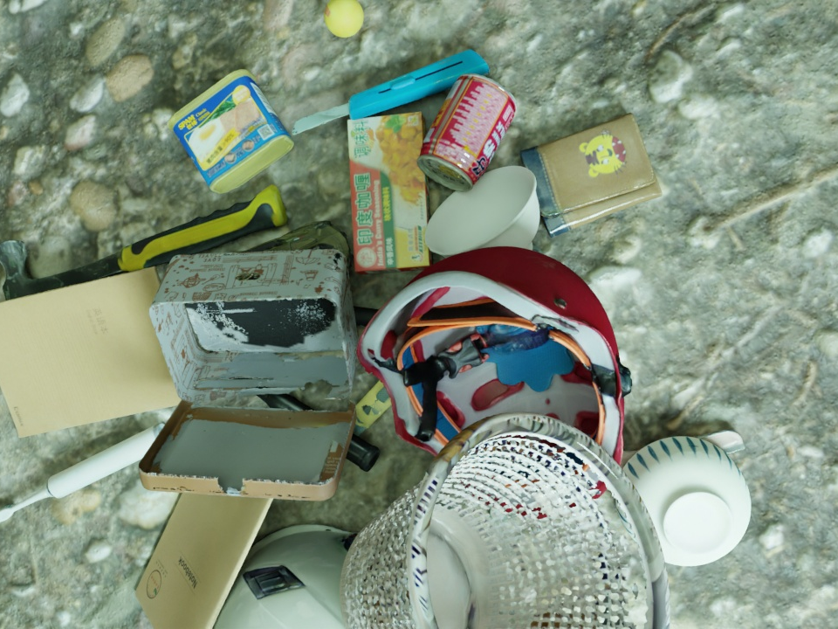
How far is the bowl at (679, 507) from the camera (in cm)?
71.6
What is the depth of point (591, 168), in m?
0.754
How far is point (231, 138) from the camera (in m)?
0.794
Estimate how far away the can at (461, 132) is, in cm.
76.7
